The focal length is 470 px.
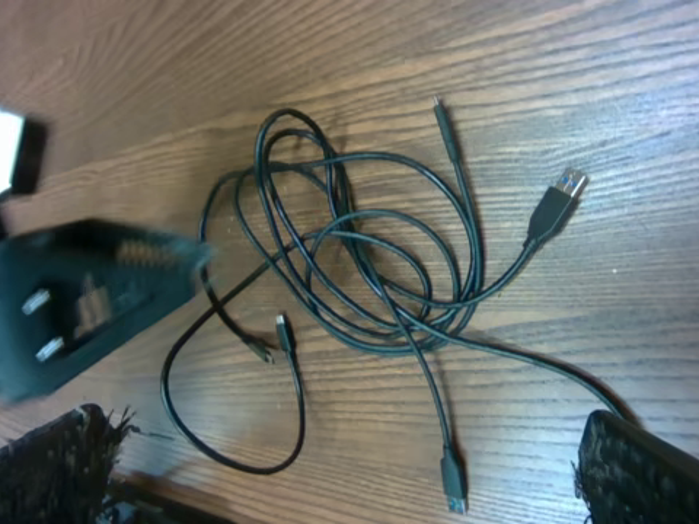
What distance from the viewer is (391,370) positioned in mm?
332

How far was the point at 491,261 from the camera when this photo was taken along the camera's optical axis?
283mm

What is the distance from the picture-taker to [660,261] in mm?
235

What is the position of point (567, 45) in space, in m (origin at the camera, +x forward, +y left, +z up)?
(0.246, -0.115, 0.114)

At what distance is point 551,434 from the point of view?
276 millimetres

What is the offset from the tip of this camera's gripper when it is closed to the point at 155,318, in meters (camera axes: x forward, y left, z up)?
(0.126, 0.091, 0.008)

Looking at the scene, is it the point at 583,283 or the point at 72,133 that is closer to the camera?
the point at 583,283

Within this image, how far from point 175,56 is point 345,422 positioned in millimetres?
344

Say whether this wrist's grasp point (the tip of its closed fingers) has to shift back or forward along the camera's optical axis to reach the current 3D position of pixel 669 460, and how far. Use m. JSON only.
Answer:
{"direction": "back", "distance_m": 0.024}

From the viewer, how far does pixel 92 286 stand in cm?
21.0

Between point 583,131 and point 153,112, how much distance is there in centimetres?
37.0

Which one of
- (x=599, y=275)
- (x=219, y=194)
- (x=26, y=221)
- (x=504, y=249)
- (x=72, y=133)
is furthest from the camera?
(x=26, y=221)

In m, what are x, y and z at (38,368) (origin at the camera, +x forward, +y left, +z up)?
(0.198, 0.130, -0.045)

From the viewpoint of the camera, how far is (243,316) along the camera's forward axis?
1.334 ft

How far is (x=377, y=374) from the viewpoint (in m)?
0.338

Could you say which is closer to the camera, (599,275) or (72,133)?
(599,275)

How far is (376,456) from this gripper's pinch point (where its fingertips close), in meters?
0.275

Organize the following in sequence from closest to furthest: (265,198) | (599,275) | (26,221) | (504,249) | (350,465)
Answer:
(599,275), (504,249), (265,198), (350,465), (26,221)

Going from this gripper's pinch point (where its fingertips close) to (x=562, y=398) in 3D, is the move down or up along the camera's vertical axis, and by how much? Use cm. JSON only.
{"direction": "down", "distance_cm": 4.4}

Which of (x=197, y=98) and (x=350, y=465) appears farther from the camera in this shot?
(x=197, y=98)

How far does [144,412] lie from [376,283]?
0.342 metres

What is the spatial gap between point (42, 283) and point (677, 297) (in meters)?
0.297

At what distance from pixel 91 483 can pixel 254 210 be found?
1.025ft

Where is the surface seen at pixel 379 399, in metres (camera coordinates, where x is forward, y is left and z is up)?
(0.340, -0.021, -0.099)

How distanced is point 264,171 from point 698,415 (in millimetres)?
298

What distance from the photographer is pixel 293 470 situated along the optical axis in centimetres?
39.7

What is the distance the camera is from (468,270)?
0.948ft
